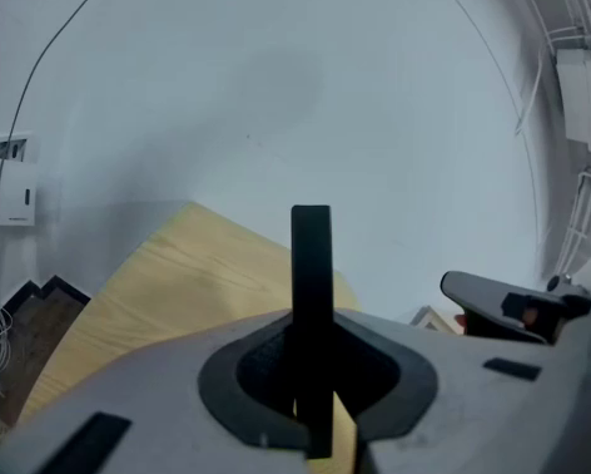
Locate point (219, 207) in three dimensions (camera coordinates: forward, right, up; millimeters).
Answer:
(543, -228, 85)

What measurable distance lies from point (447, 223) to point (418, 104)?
599 millimetres

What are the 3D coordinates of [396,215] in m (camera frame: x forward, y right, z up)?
(0.683, 0.398, 0.080)

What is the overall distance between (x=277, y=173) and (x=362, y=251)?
1.463 feet

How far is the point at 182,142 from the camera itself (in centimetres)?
43.7

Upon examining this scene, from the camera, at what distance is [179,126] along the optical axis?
41.6 cm

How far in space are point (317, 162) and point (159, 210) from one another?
50.4 centimetres

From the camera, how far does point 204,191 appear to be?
51.2 cm

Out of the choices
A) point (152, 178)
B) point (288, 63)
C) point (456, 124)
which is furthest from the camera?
point (456, 124)

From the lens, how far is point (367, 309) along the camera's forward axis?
900 mm

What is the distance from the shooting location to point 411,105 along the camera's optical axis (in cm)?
49.8

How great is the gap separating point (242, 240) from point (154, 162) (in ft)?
1.109

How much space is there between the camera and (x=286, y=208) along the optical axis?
0.589 meters

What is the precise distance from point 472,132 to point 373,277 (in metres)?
0.844

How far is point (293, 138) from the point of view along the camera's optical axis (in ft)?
1.620

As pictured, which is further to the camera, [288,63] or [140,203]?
[140,203]

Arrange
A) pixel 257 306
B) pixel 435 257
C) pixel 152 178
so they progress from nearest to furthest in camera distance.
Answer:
1. pixel 257 306
2. pixel 152 178
3. pixel 435 257

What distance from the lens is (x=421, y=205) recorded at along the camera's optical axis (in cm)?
69.1

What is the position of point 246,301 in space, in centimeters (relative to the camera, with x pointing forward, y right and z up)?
(33.7, -9.0, -11.8)

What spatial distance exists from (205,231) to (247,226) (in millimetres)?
164

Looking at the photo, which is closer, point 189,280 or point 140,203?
point 189,280

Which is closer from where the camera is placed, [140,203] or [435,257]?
[140,203]

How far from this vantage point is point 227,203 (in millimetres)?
543
